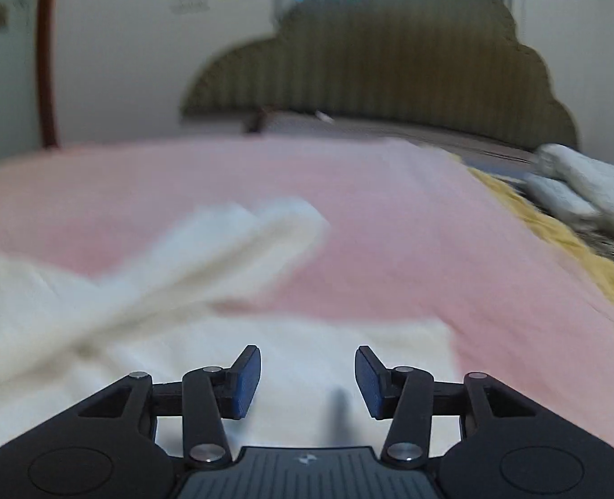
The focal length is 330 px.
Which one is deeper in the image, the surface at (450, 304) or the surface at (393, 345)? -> surface at (450, 304)
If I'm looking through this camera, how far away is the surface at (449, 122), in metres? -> 1.38
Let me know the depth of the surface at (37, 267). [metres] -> 0.23
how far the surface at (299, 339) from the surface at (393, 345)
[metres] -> 0.06
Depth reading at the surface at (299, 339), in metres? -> 0.22
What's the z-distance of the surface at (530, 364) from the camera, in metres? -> 0.20
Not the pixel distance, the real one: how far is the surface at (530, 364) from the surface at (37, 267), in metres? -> 0.42
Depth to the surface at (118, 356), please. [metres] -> 0.18
